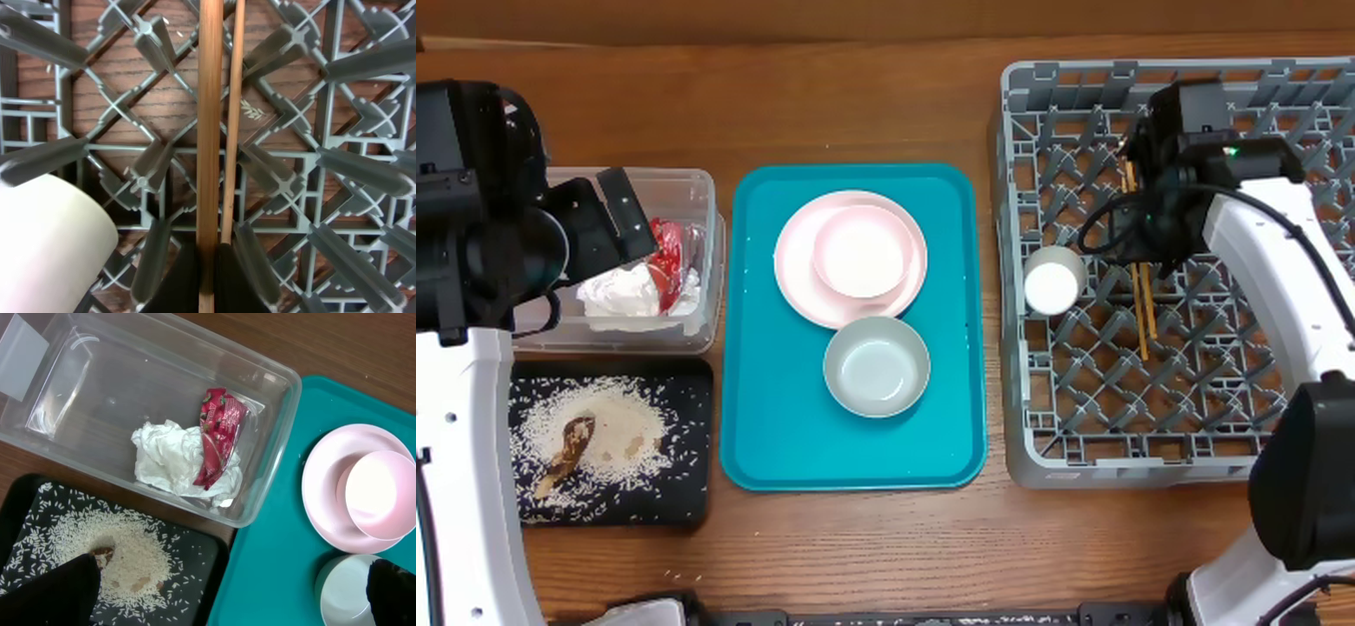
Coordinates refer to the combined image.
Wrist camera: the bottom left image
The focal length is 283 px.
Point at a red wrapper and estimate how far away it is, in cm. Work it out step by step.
Position in the image: (216, 435)
Endpoints: (198, 484), (229, 394)
Apparent size = sqrt((229 - 198)^2 + (484 - 394)^2) = 95 px
Real size: about 12.2 cm
Depth = focal length * real size / apparent size = 283 * 12.2 / 95 = 36.3 cm
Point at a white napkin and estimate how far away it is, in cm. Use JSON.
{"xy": [165, 457], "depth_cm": 33.9}
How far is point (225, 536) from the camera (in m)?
0.391
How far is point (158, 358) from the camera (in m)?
0.385
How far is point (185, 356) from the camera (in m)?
0.378
